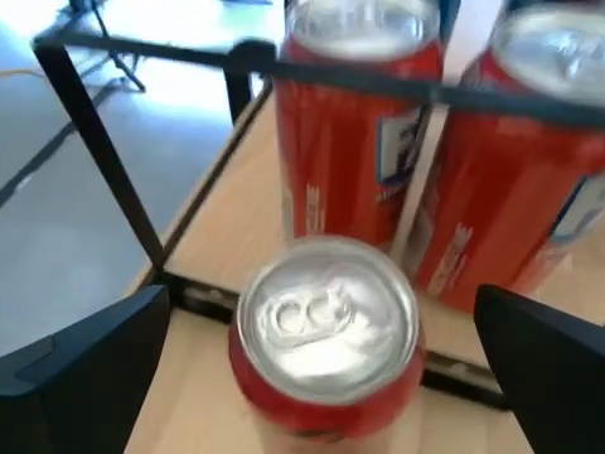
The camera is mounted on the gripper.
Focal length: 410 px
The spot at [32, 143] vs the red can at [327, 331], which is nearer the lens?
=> The red can at [327, 331]
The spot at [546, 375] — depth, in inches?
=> 3.3 inches
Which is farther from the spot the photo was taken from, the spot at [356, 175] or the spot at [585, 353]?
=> The spot at [356, 175]
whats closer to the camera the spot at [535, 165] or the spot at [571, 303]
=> The spot at [535, 165]
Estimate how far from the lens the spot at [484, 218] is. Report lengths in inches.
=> 6.3 inches
